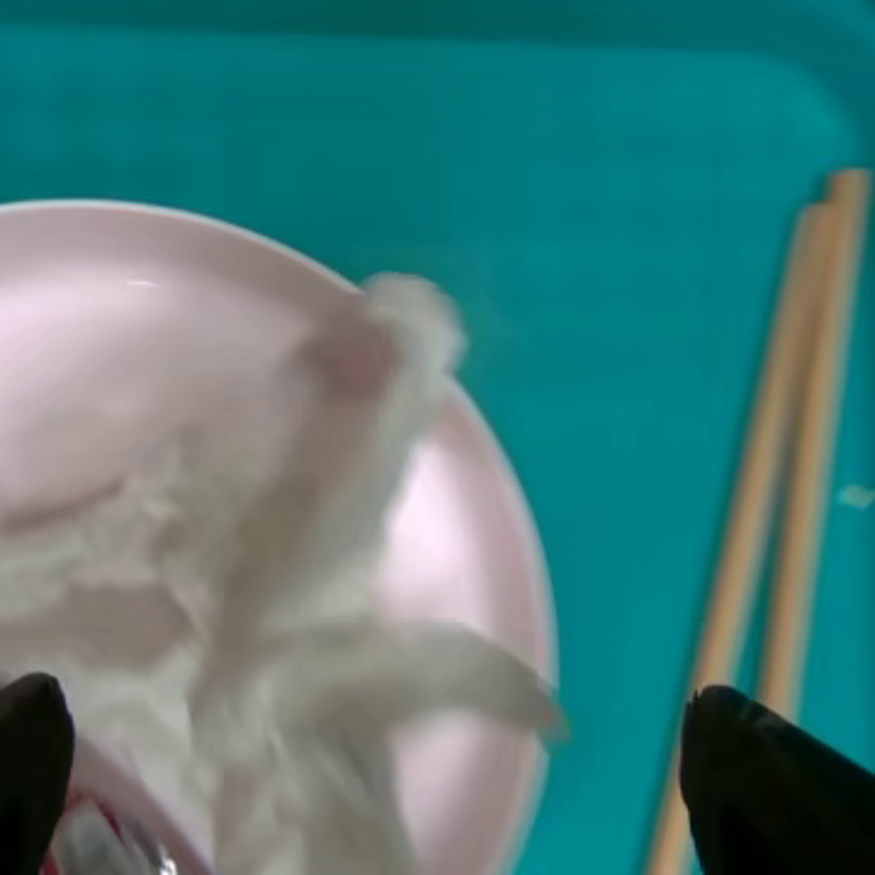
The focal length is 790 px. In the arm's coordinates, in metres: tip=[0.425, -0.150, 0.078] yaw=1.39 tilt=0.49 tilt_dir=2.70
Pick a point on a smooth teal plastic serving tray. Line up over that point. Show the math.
Smooth teal plastic serving tray: pixel (565, 154)
Where the gripper would land: (330, 600)
Gap right in the picture: about 0.056 m
Gap up in the picture: about 0.104 m
Picture right, in the arm's axes = (cos(yaw), sin(yaw)) = (cos(1.39), sin(1.39)) = (0.180, 0.984)
Picture up, in the arm's axes = (-sin(yaw), cos(yaw)) = (-0.984, 0.180)
Move = gap right * picture right + gap up * picture up = 0.056 * (0.180, 0.984) + 0.104 * (-0.984, 0.180) = (-0.092, 0.074) m
Target = tip + move = (0.425, -0.150) + (-0.092, 0.074) = (0.333, -0.076) m
Distance to move = sqrt((-0.092)^2 + 0.074^2) = 0.118 m
Lined up to begin with (within 0.02 m)? 0.118 >= 0.02, so no
